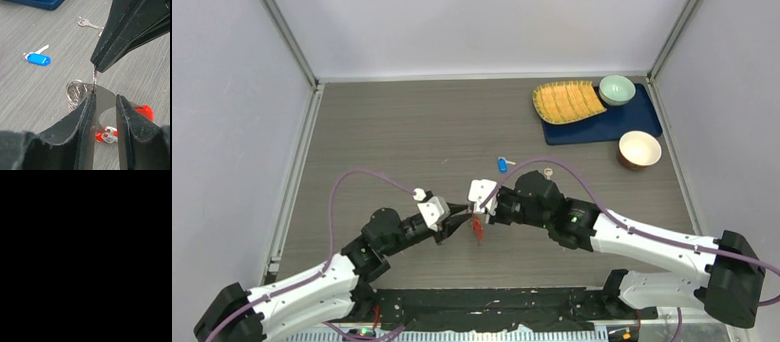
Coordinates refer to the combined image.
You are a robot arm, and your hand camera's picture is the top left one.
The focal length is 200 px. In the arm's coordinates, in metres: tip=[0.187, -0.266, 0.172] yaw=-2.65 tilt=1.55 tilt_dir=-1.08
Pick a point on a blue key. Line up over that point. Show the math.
Blue key: pixel (39, 59)
Spot straight below the gripper: (116, 157)
Error right in the picture ≈ -0.146 m
Error up in the picture ≈ 0.185 m
Picture right, in the arm's axes = (cos(yaw), sin(yaw)) = (cos(-2.65), sin(-2.65)) = (-0.882, -0.472)
Picture up, in the arm's axes = (-sin(yaw), cos(yaw)) = (0.472, -0.882)
Move = error right × picture right + error up × picture up = -0.146 × (-0.882, -0.472) + 0.185 × (0.472, -0.882) = (0.216, -0.094) m
Target = tip + move = (0.187, -0.266) + (0.216, -0.094) = (0.403, -0.360) m
Length of the move = √(0.216² + (-0.094)²) = 0.236 m
Lined up to begin with (within 0.02 m)? 0.236 ≥ 0.02, so no
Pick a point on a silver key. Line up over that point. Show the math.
Silver key: pixel (85, 23)
Spot straight below the gripper: (116, 157)
Error right in the picture ≈ -0.060 m
Error up in the picture ≈ 0.290 m
Picture right, in the arm's axes = (cos(yaw), sin(yaw)) = (cos(-2.65), sin(-2.65)) = (-0.882, -0.472)
Picture up, in the arm's axes = (-sin(yaw), cos(yaw)) = (0.472, -0.882)
Move = error right × picture right + error up × picture up = -0.060 × (-0.882, -0.472) + 0.290 × (0.472, -0.882) = (0.190, -0.227) m
Target = tip + move = (0.187, -0.266) + (0.190, -0.227) = (0.377, -0.493) m
Length of the move = √(0.190² + (-0.227)²) = 0.296 m
Lined up to begin with (within 0.02 m)? 0.296 ≥ 0.02, so no
